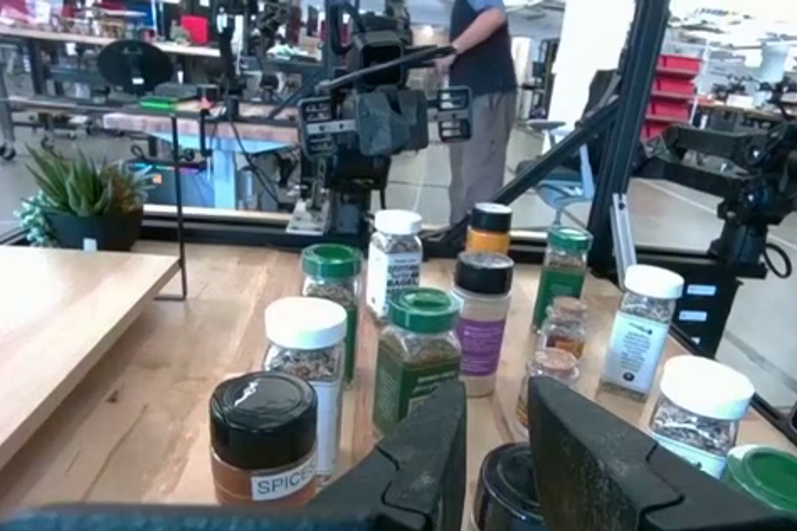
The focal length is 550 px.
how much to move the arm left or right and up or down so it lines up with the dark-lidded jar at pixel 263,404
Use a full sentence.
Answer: Along its own axes, the gripper should go toward the dark-lidded jar at pixel 263,404 by 3.4 inches to the left and 2.4 inches down.
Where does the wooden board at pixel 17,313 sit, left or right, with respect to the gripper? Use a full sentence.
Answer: Measured against the claw, the wooden board at pixel 17,313 lies left.
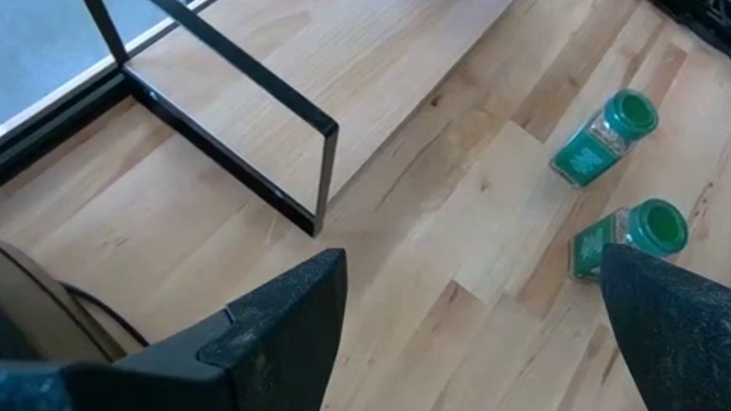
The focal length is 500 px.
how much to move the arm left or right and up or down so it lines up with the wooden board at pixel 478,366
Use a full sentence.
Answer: Along its own axes, the gripper should go toward the wooden board at pixel 478,366 by 1.4 inches to the right and 8.8 inches down.
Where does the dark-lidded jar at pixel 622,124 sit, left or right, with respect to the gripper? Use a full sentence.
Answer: Measured against the claw, the dark-lidded jar at pixel 622,124 lies right.
